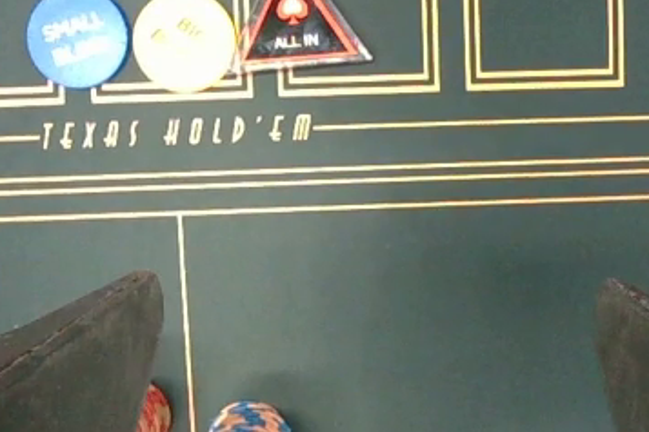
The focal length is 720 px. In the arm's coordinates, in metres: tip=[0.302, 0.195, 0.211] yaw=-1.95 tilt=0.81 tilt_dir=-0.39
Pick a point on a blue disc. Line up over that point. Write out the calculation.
Blue disc: pixel (77, 31)
Spot straight below the gripper: (376, 213)
Gap right in the picture ≈ -0.144 m
Gap up in the picture ≈ 0.088 m
Picture right, in the arm's axes = (cos(yaw), sin(yaw)) = (cos(-1.95), sin(-1.95)) = (-0.370, -0.929)
Picture up, in the arm's axes = (-sin(yaw), cos(yaw)) = (0.929, -0.370)
Move = gap right · picture right + gap up · picture up = -0.144 · (-0.370, -0.929) + 0.088 · (0.929, -0.370) = (0.135, 0.101) m
New position = tip + move = (0.302, 0.195) + (0.135, 0.101) = (0.437, 0.296) m
Distance to move = √(0.135² + 0.101²) = 0.169 m
Lined up to begin with (within 0.02 m)? 0.169 ≥ 0.02, so no
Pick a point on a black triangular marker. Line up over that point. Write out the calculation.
Black triangular marker: pixel (295, 29)
Spot straight below the gripper: (376, 213)
Gap right in the picture ≈ -0.039 m
Gap up in the picture ≈ 0.089 m
Picture right, in the arm's axes = (cos(yaw), sin(yaw)) = (cos(-1.95), sin(-1.95)) = (-0.370, -0.929)
Picture up, in the arm's axes = (-sin(yaw), cos(yaw)) = (0.929, -0.370)
Move = gap right · picture right + gap up · picture up = -0.039 · (-0.370, -0.929) + 0.089 · (0.929, -0.370) = (0.097, 0.003) m
New position = tip + move = (0.302, 0.195) + (0.097, 0.003) = (0.399, 0.198) m
Distance to move = √(0.097² + 0.003²) = 0.097 m
Lined up to begin with (within 0.02 m)? 0.097 ≥ 0.02, so no
